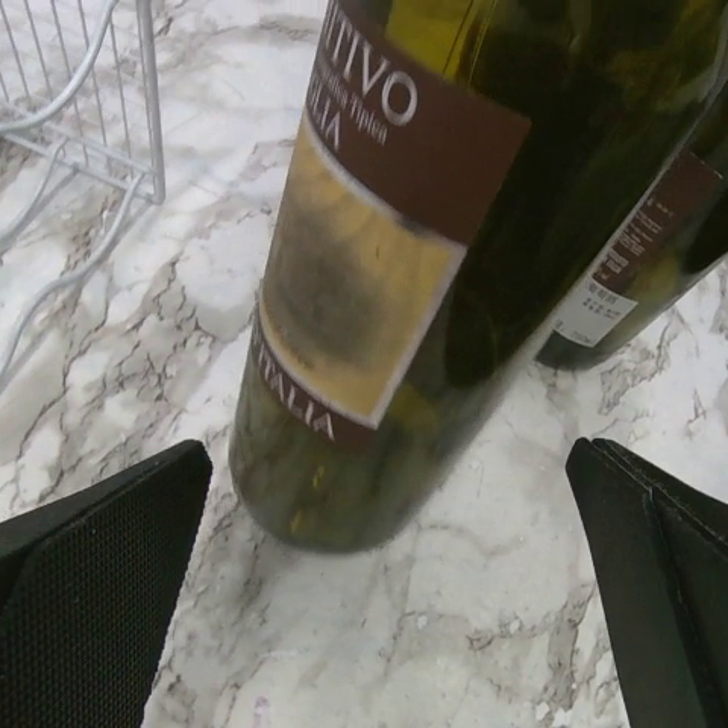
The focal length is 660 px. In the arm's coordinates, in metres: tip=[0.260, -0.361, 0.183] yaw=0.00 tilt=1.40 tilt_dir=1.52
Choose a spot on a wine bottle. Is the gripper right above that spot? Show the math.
Wine bottle: pixel (504, 112)
Where the gripper would land: (349, 521)
Gap right in the image ≈ 0.000 m
Gap up in the image ≈ 0.028 m
Image right, in the arm's axes = (cos(yaw), sin(yaw)) = (cos(0.00), sin(0.00)) = (1.000, 0.000)
Image up, in the arm's axes = (-sin(yaw), cos(yaw)) = (0.000, 1.000)
Move = gap right · image right + gap up · image up = 0.000 · (1.000, 0.000) + 0.028 · (0.000, 1.000) = (0.000, 0.028) m
New position = tip + move = (0.260, -0.361) + (0.000, 0.028) = (0.260, -0.333) m
Distance to move = √(0.000² + 0.028²) = 0.028 m
Lined up (within 0.02 m)? 0.028 ≥ 0.02, so no
